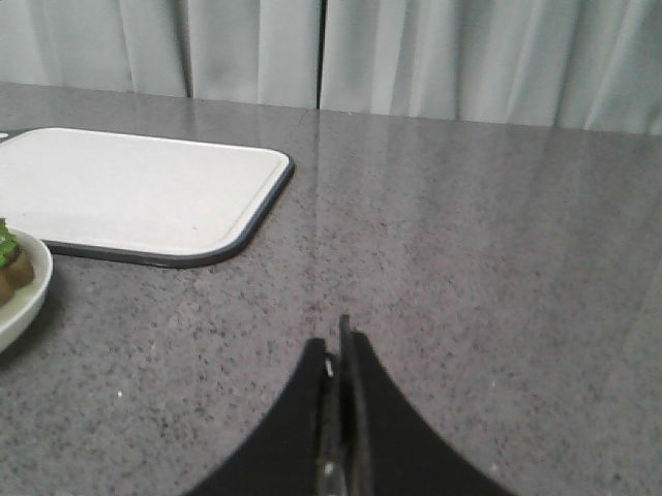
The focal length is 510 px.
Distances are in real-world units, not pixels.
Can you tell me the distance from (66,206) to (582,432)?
1.291 ft

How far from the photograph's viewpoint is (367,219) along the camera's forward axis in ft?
1.428

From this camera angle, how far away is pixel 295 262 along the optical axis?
1.209 ft

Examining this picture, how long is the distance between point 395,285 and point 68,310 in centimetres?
20.6

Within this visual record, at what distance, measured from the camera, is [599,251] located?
405 millimetres

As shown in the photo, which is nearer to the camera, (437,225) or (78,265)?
(78,265)

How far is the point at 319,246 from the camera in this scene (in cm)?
39.1

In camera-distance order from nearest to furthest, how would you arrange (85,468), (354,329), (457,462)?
(457,462)
(85,468)
(354,329)

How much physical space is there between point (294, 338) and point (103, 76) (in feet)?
2.116

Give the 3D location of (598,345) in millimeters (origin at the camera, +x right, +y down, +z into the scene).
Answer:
(160, 65, 305)

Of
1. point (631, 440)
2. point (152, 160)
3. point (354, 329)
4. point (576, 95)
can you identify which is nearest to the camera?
point (631, 440)

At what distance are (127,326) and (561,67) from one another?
63.0 centimetres

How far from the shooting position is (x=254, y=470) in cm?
6.6

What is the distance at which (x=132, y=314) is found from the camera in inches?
12.13

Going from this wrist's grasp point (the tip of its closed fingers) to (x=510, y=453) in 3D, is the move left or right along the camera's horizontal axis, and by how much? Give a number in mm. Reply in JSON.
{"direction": "right", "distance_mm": 80}

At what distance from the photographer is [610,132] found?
70.0cm

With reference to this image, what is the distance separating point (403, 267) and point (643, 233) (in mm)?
225

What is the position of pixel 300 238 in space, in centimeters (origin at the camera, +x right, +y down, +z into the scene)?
(-2.2, 0.2, 40.1)

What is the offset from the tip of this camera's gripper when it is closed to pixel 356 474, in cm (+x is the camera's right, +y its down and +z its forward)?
(0.1, 0.4, -4.0)

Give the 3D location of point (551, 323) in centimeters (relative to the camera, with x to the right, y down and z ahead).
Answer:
(14.0, 5.5, 32.0)

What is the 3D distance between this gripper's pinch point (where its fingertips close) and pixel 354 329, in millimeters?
191

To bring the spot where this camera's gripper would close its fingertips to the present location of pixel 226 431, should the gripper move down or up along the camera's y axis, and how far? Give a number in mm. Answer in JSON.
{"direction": "down", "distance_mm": 59}

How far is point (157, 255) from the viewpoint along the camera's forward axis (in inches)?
13.96

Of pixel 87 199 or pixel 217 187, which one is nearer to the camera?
pixel 87 199

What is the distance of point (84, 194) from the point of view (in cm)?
43.6

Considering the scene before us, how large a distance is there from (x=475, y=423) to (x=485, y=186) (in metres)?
0.309

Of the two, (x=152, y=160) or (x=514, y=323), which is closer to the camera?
(x=514, y=323)
